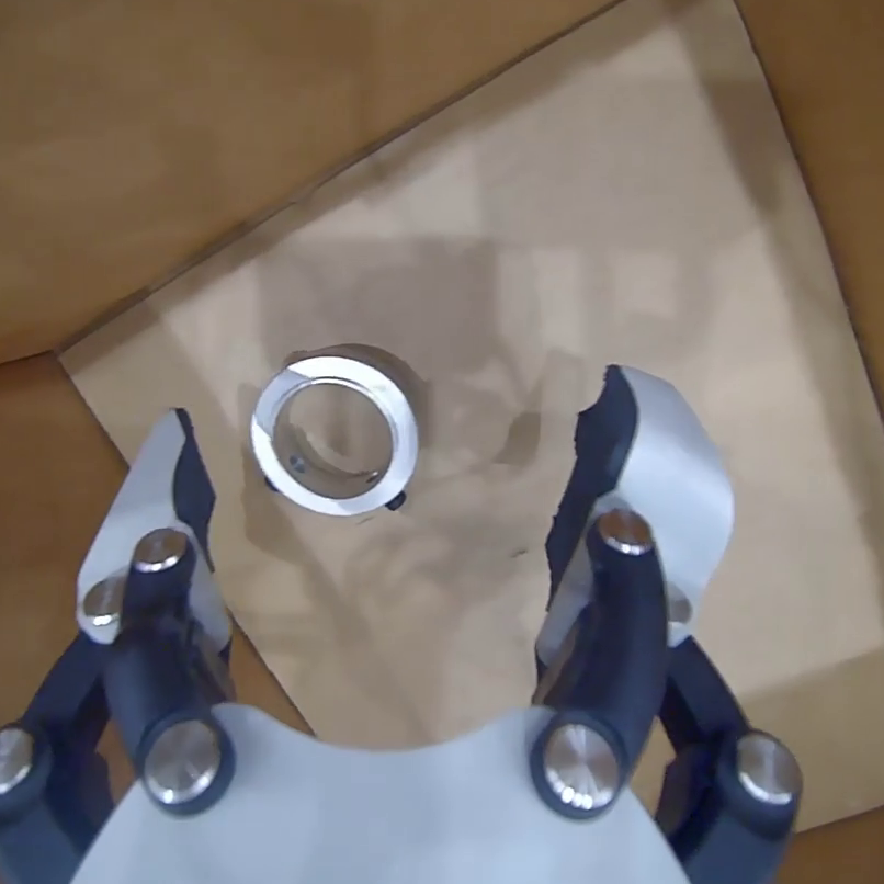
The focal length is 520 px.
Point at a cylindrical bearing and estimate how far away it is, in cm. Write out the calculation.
Location: (296, 469)
Edge pixels: (250, 431), (419, 431)
Size in the image = 419 - 250 = 169 px
True size ≈ 4.8 cm
Distance = focal length * true size / size in the image = 520 * 4.8 / 169 = 14.8 cm
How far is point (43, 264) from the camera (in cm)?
9.7
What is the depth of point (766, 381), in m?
0.14
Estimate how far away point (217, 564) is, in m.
0.18
